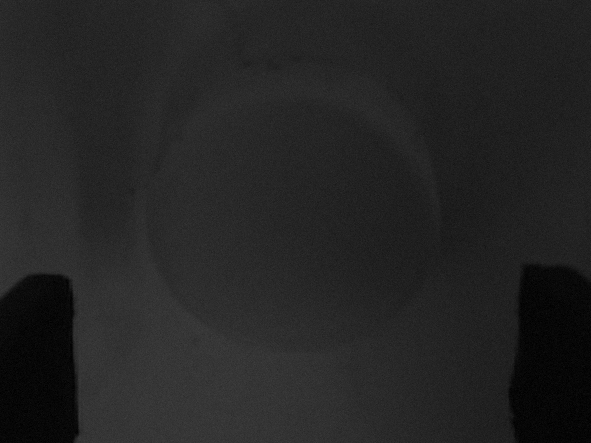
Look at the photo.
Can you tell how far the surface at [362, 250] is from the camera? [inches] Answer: 4.8
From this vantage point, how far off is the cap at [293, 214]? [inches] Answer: 4.8
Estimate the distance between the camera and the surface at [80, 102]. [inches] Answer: 4.9
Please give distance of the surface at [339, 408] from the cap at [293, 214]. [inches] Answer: 1.4
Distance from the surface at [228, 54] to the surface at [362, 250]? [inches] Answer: 1.2
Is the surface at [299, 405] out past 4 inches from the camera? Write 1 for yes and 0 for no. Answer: 1
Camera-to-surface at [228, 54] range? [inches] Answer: 4.7
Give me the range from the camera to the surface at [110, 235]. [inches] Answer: 5.2
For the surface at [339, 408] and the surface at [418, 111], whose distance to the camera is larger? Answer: surface at [339, 408]
